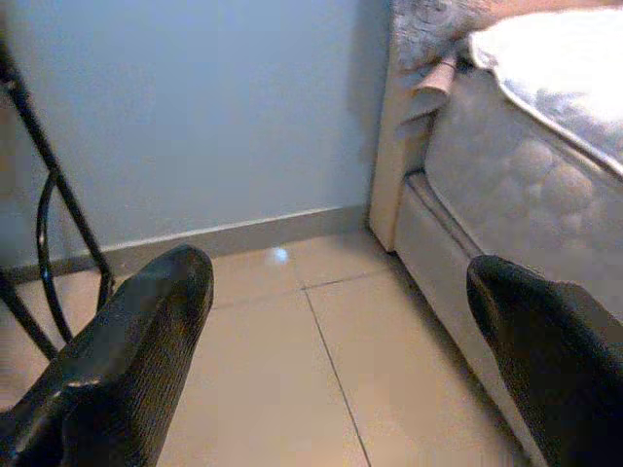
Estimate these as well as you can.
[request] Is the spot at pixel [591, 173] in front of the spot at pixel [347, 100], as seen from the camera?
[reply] Yep
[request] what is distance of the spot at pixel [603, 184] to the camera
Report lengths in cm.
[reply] About 44.7 cm from the camera.
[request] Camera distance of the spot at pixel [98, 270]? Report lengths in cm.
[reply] The spot at pixel [98, 270] sits about 98.8 cm away.
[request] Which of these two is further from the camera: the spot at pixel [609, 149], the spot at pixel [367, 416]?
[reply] That's the spot at pixel [367, 416].
